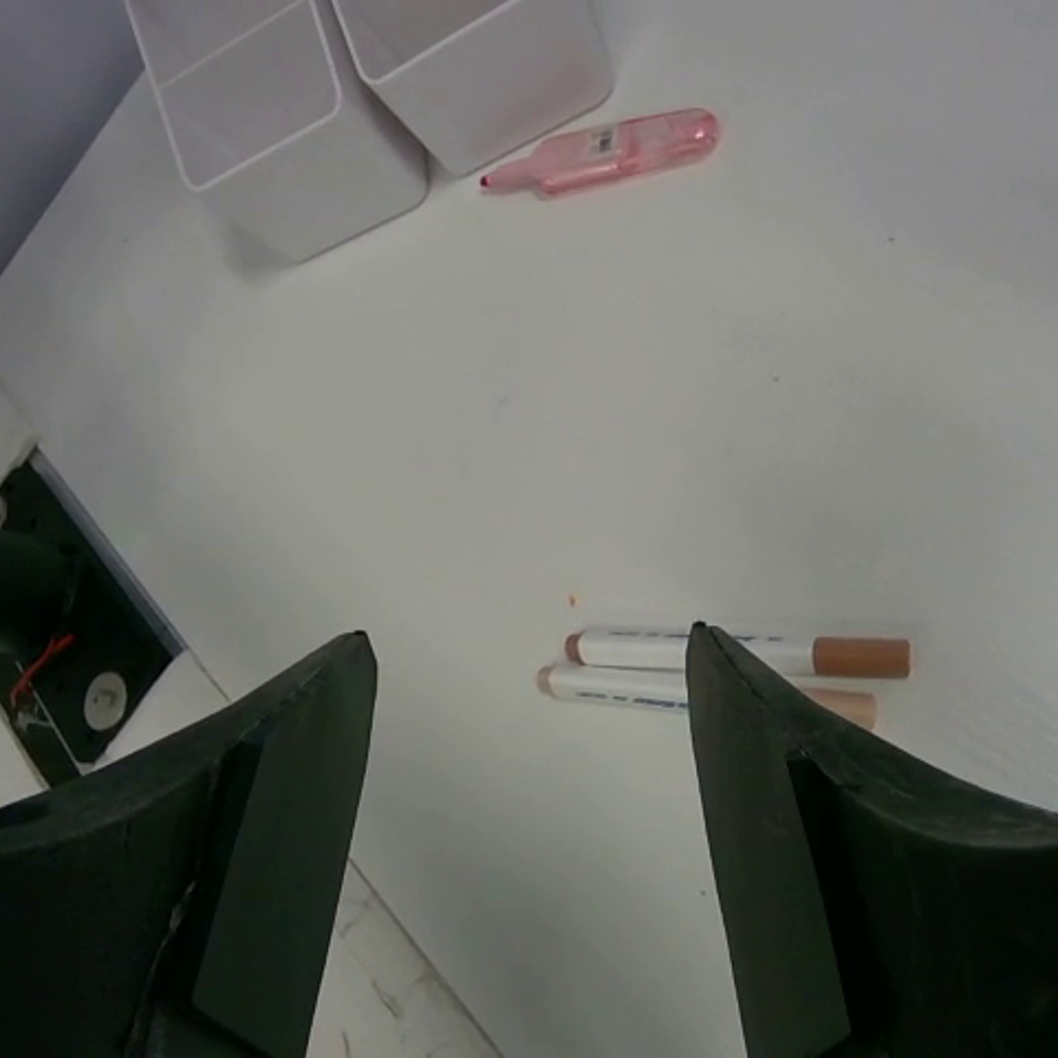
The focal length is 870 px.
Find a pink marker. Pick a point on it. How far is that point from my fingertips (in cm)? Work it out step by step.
Where the fingertips would meet: pixel (529, 648), depth ≈ 14.9 cm
Pink marker: pixel (583, 159), depth ≈ 38.8 cm
Ahead = object depth − fingertip depth = 38.8 − 14.9 = 23.9 cm
Right of the fingertips ≈ 1.6 cm
Down from the fingertips ≈ -18.7 cm
Straight-line distance = √(ahead² + right² + down²) = √(23.9² + 1.6² + (-18.7)²) = 30.4 cm
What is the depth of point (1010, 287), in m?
0.303
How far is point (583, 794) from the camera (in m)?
0.323
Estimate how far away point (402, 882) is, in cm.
34.7
